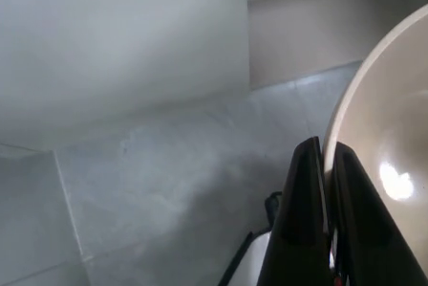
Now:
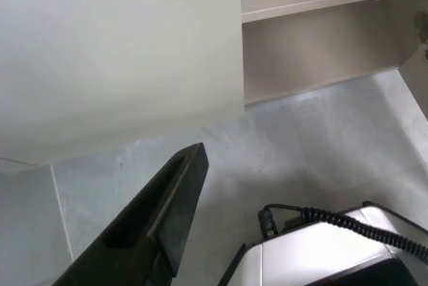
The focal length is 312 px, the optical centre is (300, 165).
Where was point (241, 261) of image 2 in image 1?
[248, 249]
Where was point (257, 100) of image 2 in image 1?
[262, 84]
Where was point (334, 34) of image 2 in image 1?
[344, 13]
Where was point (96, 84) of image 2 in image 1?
[93, 67]
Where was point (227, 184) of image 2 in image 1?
[232, 170]
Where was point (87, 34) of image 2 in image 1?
[79, 12]
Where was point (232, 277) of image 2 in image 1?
[239, 265]
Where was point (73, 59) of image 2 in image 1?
[66, 40]
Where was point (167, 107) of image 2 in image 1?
[169, 91]
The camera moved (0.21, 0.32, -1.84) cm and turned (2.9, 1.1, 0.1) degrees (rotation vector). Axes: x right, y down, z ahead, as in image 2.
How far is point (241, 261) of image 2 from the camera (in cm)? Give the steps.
Match in image 1: (248, 249)
Lens distortion: small
Corrected for the turn = (248, 249) rotated by (-2.9, -1.1, -0.1) degrees = (241, 267)
Parallax in y = 267 - 261 = 6 px, too small to triangulate
Depth by eye: about 48.9 cm
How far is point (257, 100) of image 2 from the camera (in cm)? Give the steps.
Match in image 1: (262, 84)
Lens distortion: small
Corrected for the turn = (262, 84) rotated by (-2.9, -1.1, -0.1) degrees = (256, 101)
Parallax in x = 256 - 257 = -1 px, too small to triangulate
Depth by eye: about 59.5 cm
